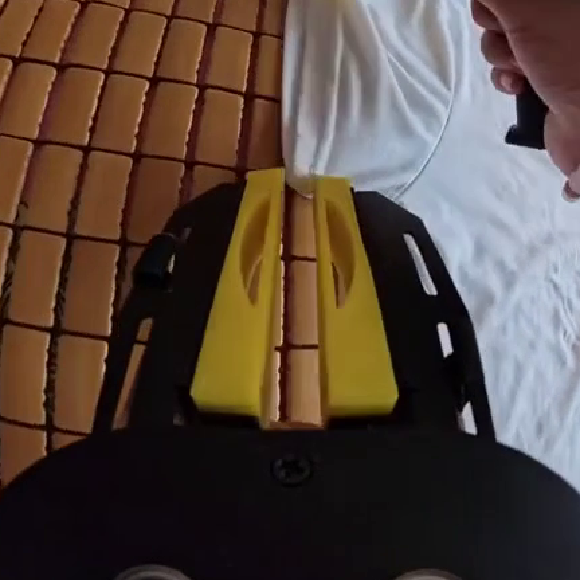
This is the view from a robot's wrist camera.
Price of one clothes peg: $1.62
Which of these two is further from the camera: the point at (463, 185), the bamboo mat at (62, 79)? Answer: the point at (463, 185)
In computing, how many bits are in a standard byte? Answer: Eight bits
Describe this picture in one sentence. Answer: A black gripper with yellow fingers is at the edge of a white cloth lying over a mat of brown tiles, with part of a person's hand at the upper right.
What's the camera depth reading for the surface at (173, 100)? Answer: 14.7 centimeters
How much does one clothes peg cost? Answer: One clothes peg costs $1.62.
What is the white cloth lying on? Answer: The white cloth is lying on the brown tiled mat.
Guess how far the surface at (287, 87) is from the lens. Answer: 16.2 centimeters
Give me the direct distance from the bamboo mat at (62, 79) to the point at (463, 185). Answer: 21.7 centimeters
